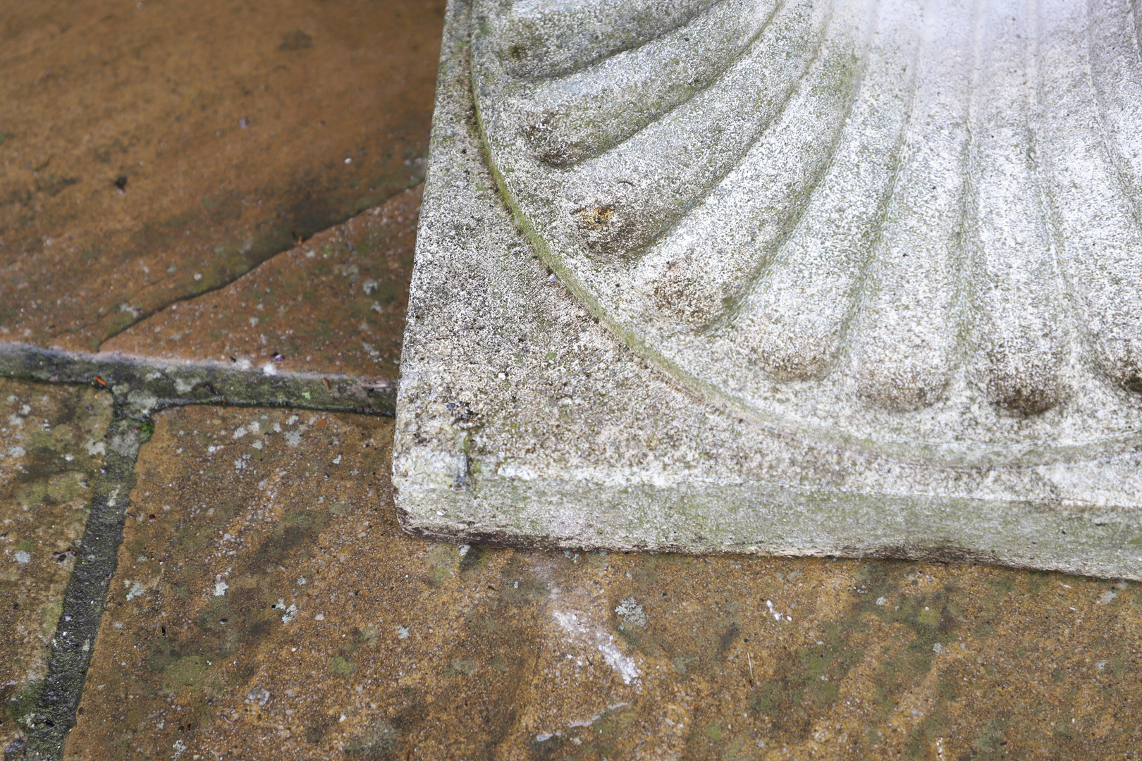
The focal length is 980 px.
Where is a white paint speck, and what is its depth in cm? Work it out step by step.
Position in the image: (600, 645)
Endpoints: (554, 611), (639, 676)
Span in the image = sqrt((639 - 554)**2 + (676 - 611)**2) = 107 px
Physical span ~ 4.0 cm
Depth = focal length * physical span / span in the image = 980 * 4.0 / 107 = 36.6 cm
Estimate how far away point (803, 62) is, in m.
0.382
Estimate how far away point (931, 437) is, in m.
0.351
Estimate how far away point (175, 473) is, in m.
0.401
